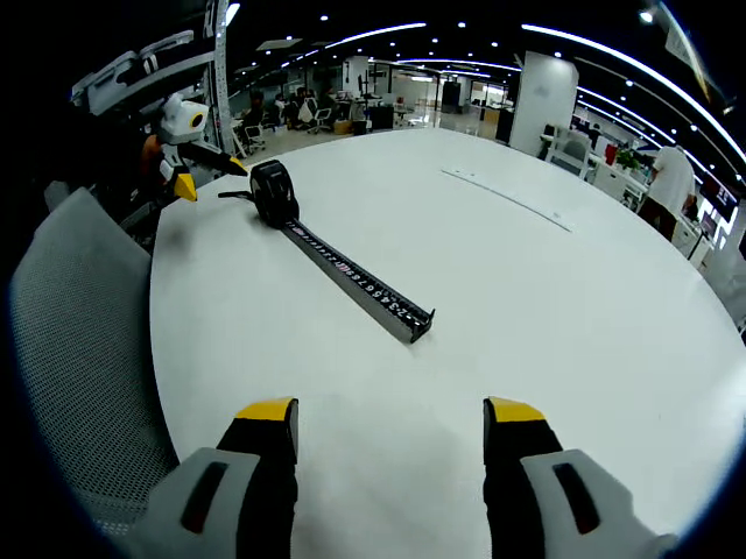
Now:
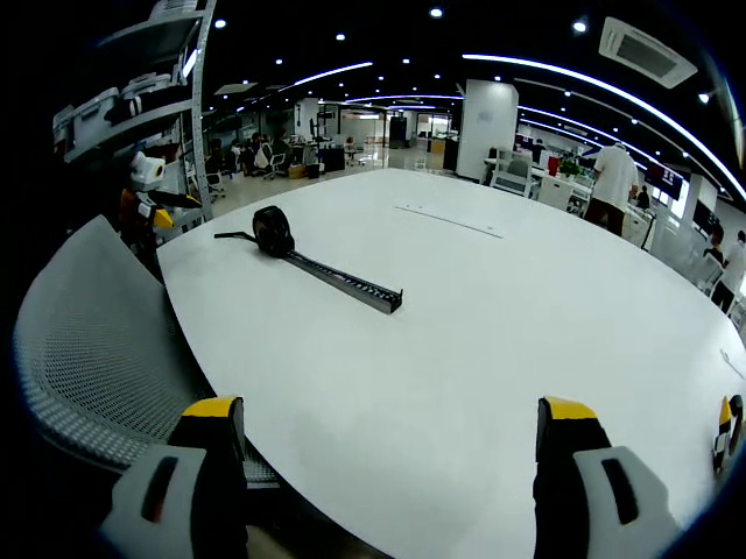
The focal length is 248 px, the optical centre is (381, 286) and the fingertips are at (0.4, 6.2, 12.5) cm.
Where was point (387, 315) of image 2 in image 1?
[407, 347]
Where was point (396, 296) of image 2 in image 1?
[424, 318]
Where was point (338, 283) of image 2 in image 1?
[343, 279]
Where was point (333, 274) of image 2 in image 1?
[338, 262]
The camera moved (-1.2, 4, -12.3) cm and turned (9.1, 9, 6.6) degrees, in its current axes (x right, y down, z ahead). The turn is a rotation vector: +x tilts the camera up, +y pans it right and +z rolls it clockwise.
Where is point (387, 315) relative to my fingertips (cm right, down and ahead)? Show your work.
Match in image 1: (407, 347)
Lens distortion: small
With the camera's turn undone = (407, 347) rotated by (-9.1, -9, -6.6) degrees = (378, 389)
Shift in y = 389 − 315 = 74 px
Pixels from centre = 389 − 286 = 103 px
Depth = (focal length × move down − pixels from centre × move ahead) ÷ shift = (248 × 4 − 103 × (-12.3)) ÷ 74 = (992 − (-1266.9)) ÷ 74 = 2258.9 ÷ 74 = 30.5 cm
Right of the camera = (x − centre x) × depth ÷ focal length = (387 − 381) × 30.5 ÷ 248 = 0.7 cm
Down from the camera = (y − centre y) × depth ÷ focal length = (315 − 286) × 30.5 ÷ 248 = 3.6 cm
Offset = (right, down, depth) − fingertips = (0.7, 3.6, 30.5) − (0.4, 6.2, 12.5) = (0.3, -2.6, 18.0) cm
Between the fingers? no
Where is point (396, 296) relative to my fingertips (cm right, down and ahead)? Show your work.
Match in image 1: (424, 318)
Lens distortion: small
With the camera's turn undone = (424, 318) rotated by (-9.1, -9, -6.6) degrees = (391, 355)
Shift in y = 355 − 296 = 59 px
Pixels from centre = 355 − 286 = 69 px
Depth = (focal length × move down − pixels from centre × move ahead) ÷ shift = (248 × 4 − 69 × (-12.3)) ÷ 59 = (992 − (-848.7)) ÷ 59 = 1840.7 ÷ 59 = 31.2 cm
Right of the camera = (x − centre x) × depth ÷ focal length = (396 − 381) × 31.2 ÷ 248 = 1.9 cm
Down from the camera = (y − centre y) × depth ÷ focal length = (296 − 286) × 31.2 ÷ 248 = 1.3 cm
Offset = (right, down, depth) − fingertips = (1.9, 1.3, 31.2) − (0.4, 6.2, 12.5) = (1.5, -4.9, 18.7) cm
Between the fingers? no
